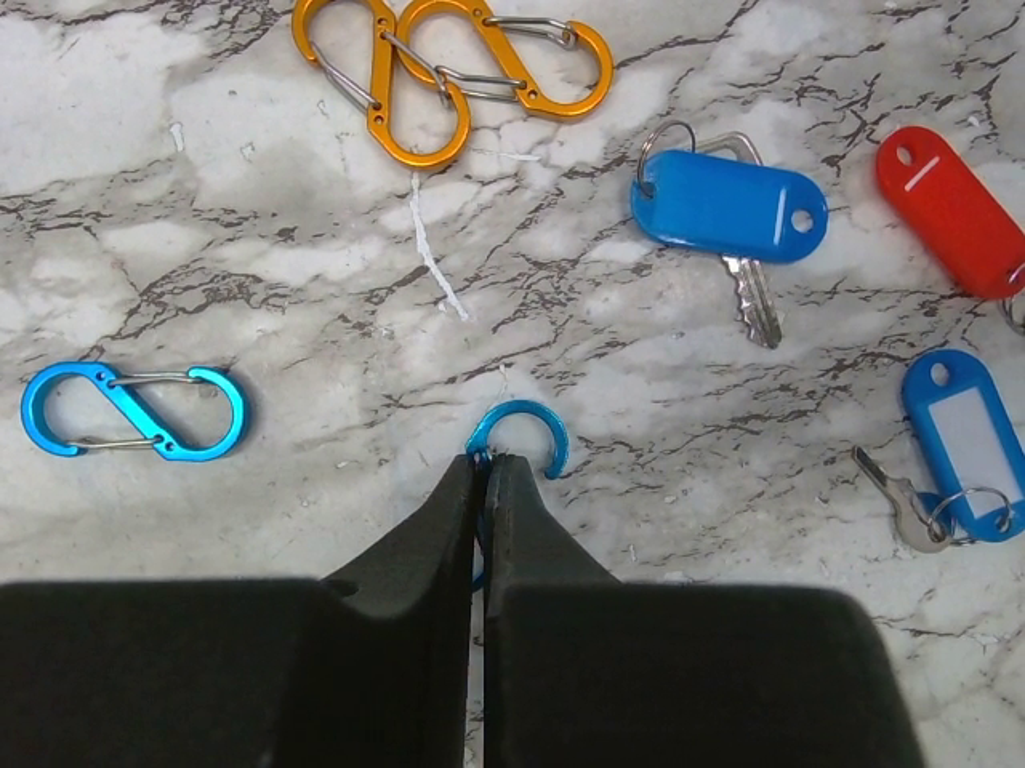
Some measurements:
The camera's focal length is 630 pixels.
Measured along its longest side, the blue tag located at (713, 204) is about five centimetres.
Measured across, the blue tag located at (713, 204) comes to two centimetres.
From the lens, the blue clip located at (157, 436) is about fourteen centimetres away.
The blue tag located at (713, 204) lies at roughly fifteen centimetres from the camera.
